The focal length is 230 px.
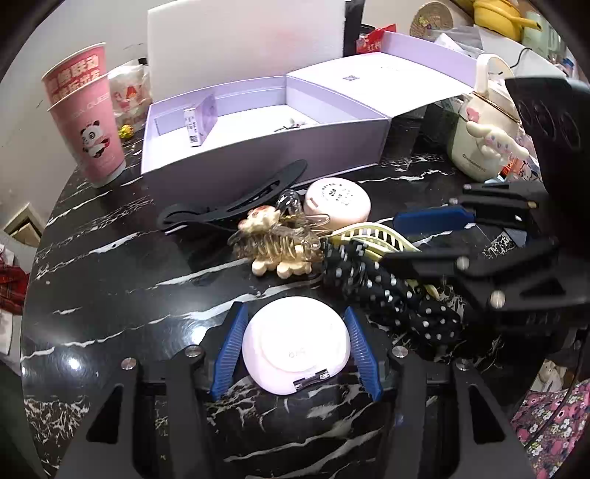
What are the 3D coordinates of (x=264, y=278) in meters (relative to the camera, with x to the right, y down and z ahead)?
(-0.019, 0.018, 0.140)

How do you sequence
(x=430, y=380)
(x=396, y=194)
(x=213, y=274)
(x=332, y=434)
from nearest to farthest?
(x=430, y=380)
(x=332, y=434)
(x=213, y=274)
(x=396, y=194)

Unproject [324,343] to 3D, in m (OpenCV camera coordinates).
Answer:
(0.014, 0.044, 0.100)

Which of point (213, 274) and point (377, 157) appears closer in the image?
point (213, 274)

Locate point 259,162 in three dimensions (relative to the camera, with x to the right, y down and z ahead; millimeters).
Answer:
(-26, -64, 156)

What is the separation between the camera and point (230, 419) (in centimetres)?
8.8

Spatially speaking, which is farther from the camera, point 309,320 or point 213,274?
point 213,274

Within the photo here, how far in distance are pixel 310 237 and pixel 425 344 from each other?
99mm

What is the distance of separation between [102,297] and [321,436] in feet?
0.559

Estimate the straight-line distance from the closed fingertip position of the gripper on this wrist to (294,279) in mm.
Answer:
19

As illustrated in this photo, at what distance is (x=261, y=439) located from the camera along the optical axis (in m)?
0.083

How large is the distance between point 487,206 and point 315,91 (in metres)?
0.255

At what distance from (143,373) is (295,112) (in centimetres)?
35.7

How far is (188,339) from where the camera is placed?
11.2 centimetres

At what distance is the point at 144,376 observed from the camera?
0.061m

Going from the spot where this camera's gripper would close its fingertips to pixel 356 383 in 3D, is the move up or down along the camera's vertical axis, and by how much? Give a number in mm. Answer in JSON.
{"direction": "down", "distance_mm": 37}

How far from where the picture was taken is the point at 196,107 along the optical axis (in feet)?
0.643

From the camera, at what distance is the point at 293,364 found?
0.309 ft

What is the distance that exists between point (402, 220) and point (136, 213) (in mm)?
225

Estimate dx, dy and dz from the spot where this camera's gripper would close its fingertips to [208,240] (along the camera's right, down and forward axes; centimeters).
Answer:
(-6.2, -4.1, 2.5)

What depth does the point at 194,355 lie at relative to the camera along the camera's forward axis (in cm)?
7.0

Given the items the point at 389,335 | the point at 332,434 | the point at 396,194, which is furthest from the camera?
the point at 396,194

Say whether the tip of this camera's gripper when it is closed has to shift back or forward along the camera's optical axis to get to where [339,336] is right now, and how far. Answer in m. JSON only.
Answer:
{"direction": "back", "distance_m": 0.027}

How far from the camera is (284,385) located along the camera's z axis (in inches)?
3.66

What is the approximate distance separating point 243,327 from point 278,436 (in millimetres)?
62

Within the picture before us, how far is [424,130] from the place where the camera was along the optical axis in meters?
0.279

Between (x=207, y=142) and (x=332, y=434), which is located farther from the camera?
(x=207, y=142)
